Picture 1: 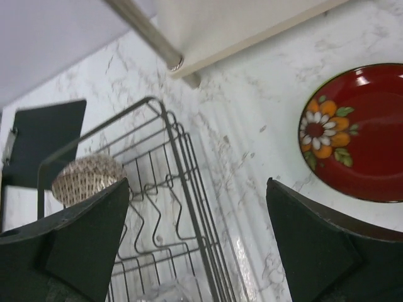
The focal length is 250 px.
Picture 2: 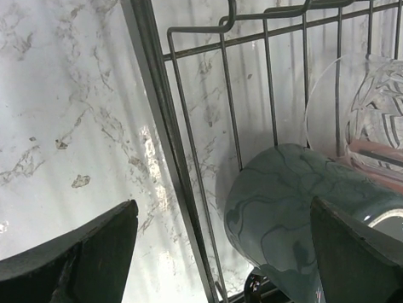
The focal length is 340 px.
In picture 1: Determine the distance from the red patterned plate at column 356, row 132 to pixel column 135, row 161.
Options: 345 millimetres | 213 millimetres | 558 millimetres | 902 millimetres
345 millimetres

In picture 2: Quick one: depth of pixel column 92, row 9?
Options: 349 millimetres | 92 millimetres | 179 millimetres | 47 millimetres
179 millimetres

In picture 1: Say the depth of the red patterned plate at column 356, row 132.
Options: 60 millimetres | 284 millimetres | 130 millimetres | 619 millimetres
284 millimetres

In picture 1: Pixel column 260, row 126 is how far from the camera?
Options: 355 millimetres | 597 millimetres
355 millimetres

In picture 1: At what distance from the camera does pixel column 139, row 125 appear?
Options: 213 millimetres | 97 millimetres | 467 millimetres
467 millimetres

